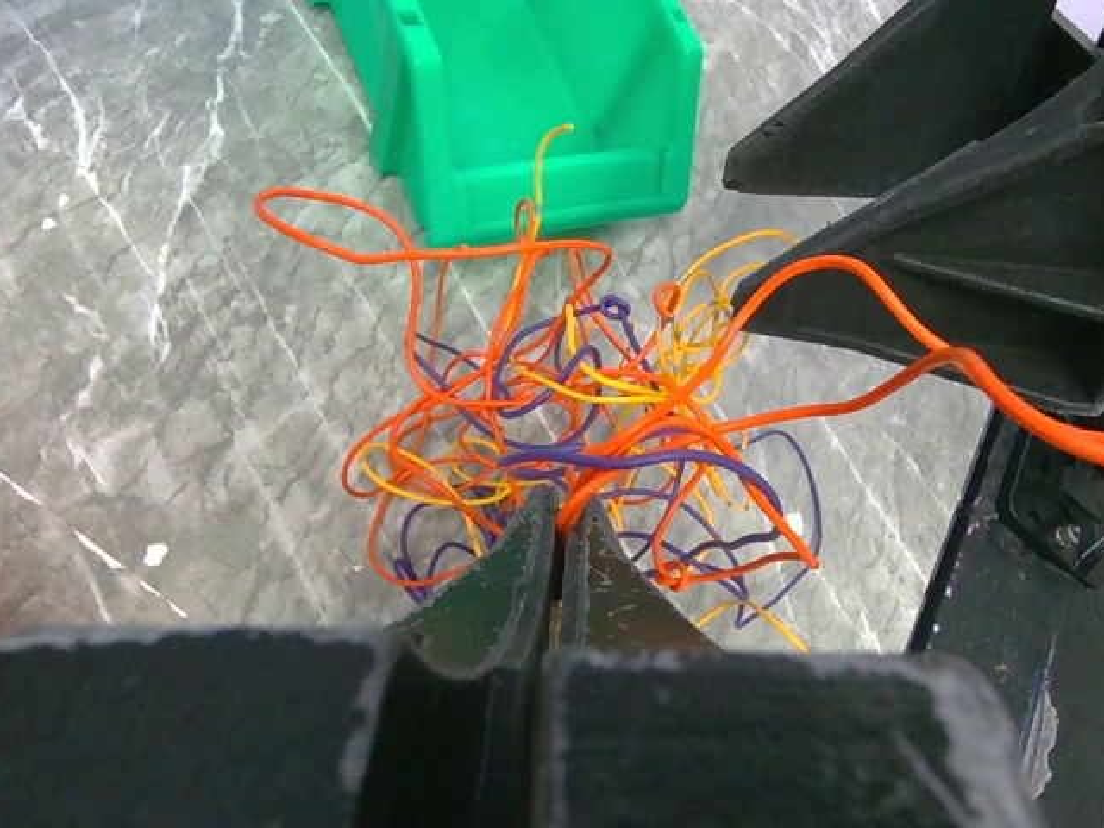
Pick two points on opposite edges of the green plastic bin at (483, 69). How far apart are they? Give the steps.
Real size ≈ 12.8 cm
Edge pixels: (373, 123), (694, 123)
Size in the image = 694 − 373 = 321 px
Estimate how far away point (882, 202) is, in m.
0.151
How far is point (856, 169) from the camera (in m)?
0.215
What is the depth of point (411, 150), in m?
0.274
